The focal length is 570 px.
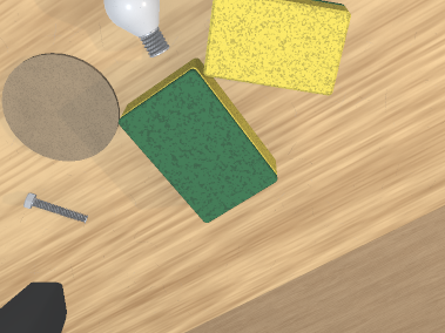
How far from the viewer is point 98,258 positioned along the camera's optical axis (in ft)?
1.736

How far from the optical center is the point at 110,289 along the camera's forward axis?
545mm

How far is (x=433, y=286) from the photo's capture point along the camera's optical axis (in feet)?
4.868

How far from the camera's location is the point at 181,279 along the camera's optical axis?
537 mm

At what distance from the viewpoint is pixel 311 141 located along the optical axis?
46.6cm

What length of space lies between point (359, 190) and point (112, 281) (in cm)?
24.4

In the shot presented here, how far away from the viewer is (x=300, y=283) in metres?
1.494

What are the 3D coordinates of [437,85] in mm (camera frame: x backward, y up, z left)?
(-439, 65, -170)

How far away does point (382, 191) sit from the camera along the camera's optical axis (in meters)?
0.485

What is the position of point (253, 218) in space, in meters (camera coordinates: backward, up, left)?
(-0.503, -0.046, -0.027)

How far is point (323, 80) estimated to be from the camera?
411 millimetres
